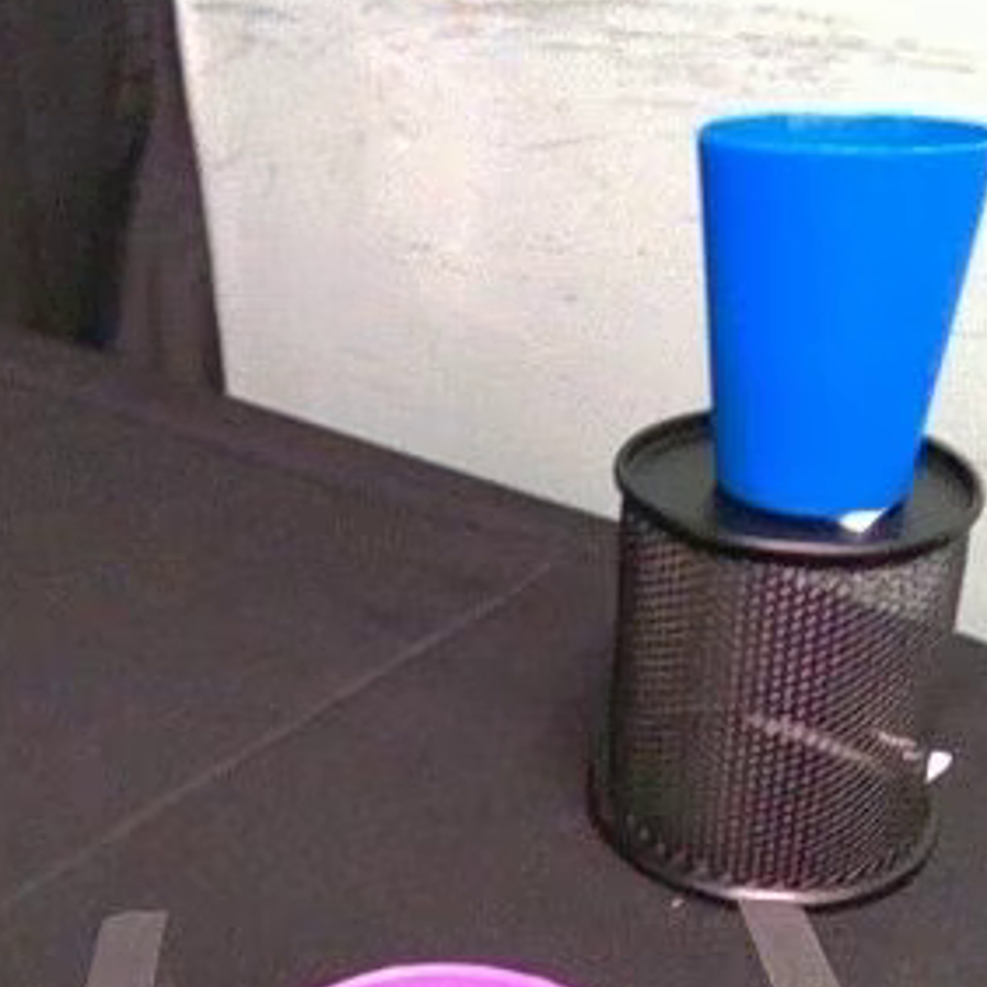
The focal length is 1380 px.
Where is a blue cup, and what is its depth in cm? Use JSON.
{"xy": [838, 211], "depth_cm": 27.5}
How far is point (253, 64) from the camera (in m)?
1.006
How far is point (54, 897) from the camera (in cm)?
34.4
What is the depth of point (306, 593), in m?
0.491
